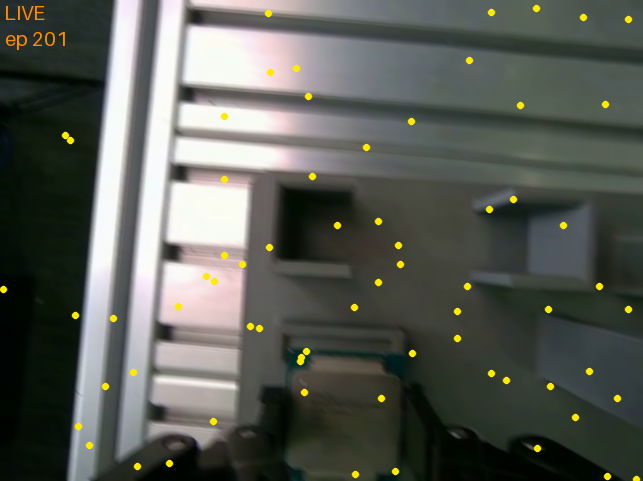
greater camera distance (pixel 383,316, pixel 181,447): pixel 383,316
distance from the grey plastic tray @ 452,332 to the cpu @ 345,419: 3 inches
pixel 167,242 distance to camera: 8 inches
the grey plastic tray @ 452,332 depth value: 7 inches
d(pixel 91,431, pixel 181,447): 5 inches
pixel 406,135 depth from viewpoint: 8 inches
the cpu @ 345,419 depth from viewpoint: 6 inches
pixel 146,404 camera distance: 8 inches
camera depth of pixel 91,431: 8 inches
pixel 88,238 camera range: 41 inches
